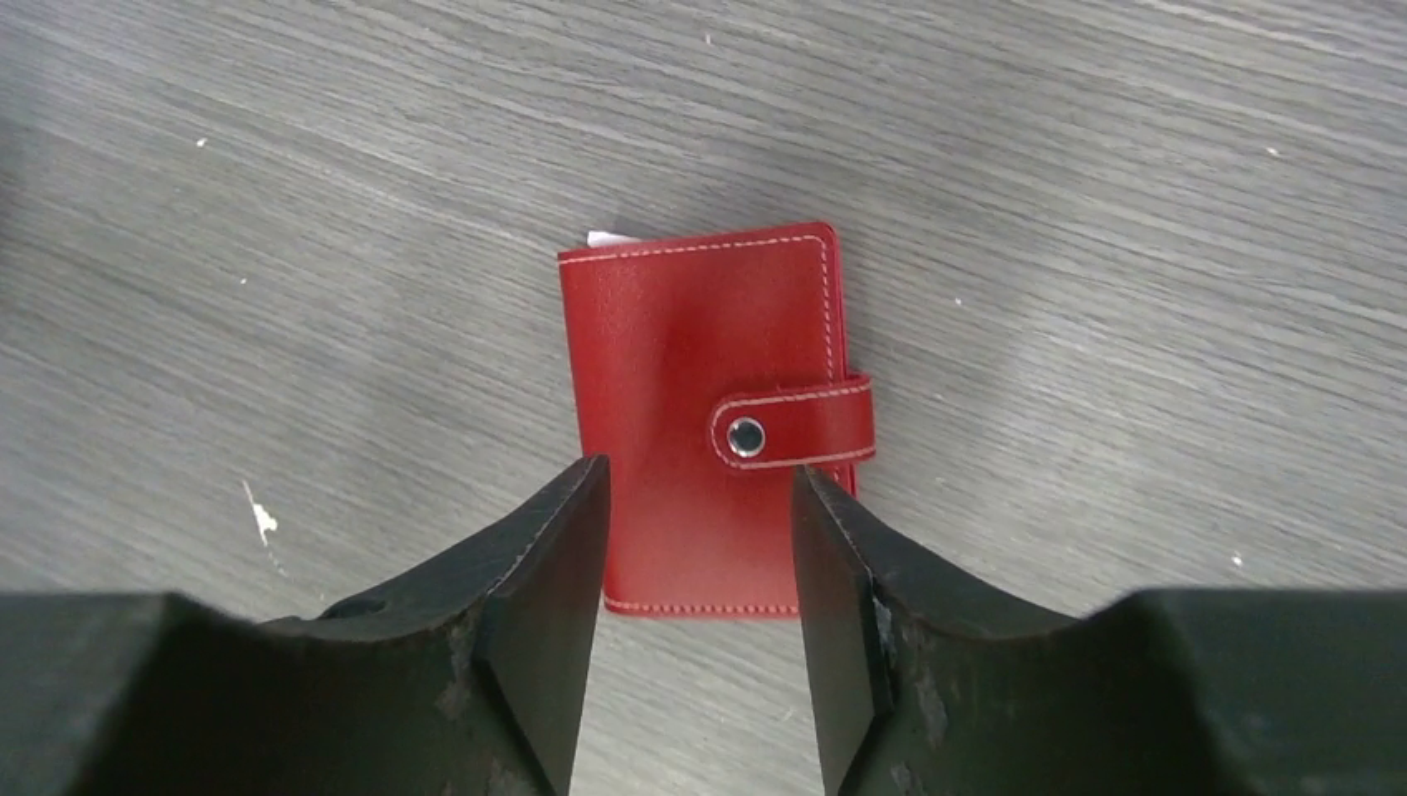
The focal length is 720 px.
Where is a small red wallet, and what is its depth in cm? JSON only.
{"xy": [720, 397], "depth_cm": 18.9}
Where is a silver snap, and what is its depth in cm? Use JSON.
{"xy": [745, 431], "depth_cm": 18.6}
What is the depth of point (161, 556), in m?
0.264
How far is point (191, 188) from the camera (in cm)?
23.4
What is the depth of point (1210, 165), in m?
0.173
